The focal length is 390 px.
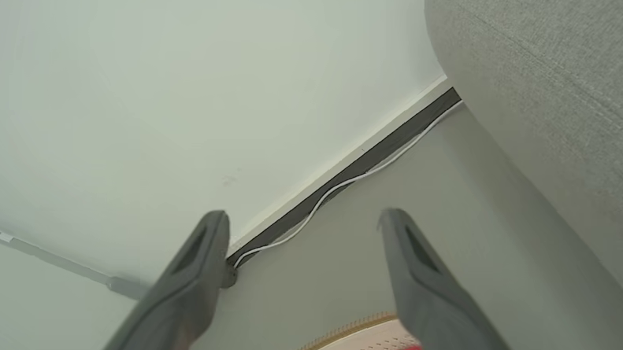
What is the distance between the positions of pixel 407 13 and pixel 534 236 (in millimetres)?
370

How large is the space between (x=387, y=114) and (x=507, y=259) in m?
0.350

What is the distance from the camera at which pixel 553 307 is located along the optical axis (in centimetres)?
42.9

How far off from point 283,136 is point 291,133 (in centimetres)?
1.5

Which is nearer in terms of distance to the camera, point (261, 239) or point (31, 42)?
point (31, 42)

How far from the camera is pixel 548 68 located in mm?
265

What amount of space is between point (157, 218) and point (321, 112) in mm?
434

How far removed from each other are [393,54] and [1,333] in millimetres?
901

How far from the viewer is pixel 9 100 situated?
62.7cm

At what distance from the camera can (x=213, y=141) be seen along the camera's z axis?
74.1 centimetres

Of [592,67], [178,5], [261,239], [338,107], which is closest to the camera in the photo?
[592,67]

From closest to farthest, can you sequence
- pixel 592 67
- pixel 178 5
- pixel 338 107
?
pixel 592 67 → pixel 178 5 → pixel 338 107

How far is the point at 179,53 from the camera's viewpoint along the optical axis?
617mm

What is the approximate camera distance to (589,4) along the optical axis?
0.803 feet

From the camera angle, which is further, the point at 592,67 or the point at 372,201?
the point at 372,201

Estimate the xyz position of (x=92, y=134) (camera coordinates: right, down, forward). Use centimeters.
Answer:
(-40.1, -7.4, 69.3)

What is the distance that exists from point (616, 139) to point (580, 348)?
27.5cm

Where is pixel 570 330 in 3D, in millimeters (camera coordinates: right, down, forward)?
(269, 162, 405)

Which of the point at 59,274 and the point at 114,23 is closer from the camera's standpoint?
the point at 114,23

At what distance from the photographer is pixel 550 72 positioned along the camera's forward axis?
263mm

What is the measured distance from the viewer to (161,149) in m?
0.735

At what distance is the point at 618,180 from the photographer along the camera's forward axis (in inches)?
8.87

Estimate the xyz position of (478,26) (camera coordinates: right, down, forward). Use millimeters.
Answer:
(143, -127, 343)
